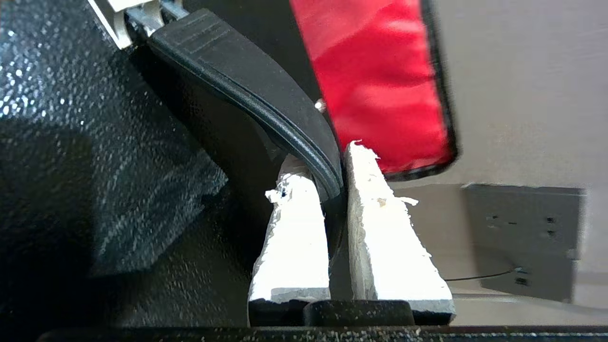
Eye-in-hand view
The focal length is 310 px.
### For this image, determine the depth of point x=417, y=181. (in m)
0.335m

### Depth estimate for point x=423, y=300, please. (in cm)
6.7cm

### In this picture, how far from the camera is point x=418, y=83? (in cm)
26.0cm

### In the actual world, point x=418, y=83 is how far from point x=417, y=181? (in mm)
117mm

